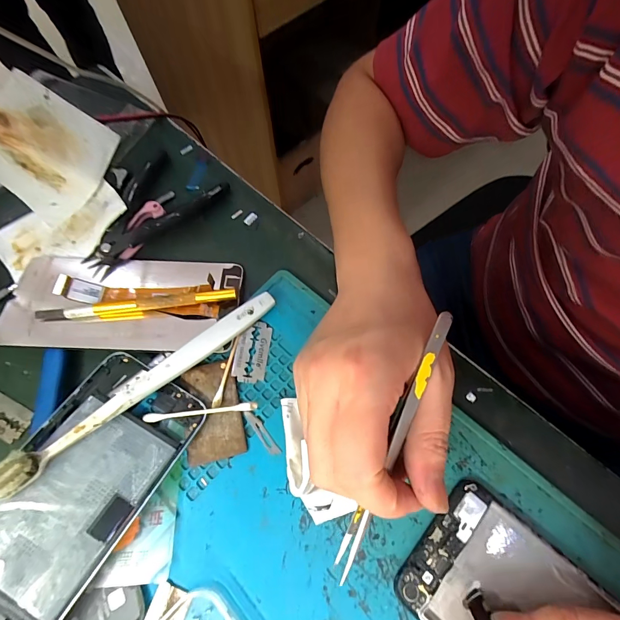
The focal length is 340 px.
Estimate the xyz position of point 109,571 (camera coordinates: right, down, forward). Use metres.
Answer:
(-0.109, 0.142, 0.185)

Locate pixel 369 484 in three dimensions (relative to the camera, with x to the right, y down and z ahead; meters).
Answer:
(0.024, 0.071, 0.138)

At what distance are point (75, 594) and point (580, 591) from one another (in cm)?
25.6

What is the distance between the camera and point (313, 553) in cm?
19.1

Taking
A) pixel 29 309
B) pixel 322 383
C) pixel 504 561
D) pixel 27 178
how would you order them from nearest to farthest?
pixel 322 383
pixel 504 561
pixel 29 309
pixel 27 178

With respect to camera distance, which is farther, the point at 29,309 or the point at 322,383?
the point at 29,309

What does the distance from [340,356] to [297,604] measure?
0.141 meters

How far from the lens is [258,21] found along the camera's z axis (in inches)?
23.41

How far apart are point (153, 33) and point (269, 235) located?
35.35 inches

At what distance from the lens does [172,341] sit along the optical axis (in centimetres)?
22.9

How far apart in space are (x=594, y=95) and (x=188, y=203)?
287 millimetres

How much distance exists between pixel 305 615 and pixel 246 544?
46mm

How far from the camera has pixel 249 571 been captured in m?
0.190

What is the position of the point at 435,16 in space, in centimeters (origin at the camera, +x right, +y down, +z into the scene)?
(9.2, -21.6, 24.9)

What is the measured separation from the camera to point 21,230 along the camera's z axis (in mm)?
276

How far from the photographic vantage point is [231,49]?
73.4cm

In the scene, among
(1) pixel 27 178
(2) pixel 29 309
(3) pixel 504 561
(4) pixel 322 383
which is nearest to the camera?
(4) pixel 322 383

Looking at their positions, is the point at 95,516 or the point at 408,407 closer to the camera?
the point at 408,407

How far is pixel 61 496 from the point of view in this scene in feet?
0.611

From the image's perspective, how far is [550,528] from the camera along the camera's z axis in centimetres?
18.9

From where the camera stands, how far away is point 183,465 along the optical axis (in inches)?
8.33

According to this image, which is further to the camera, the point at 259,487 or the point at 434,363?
the point at 259,487

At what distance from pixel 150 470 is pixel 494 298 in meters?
0.387
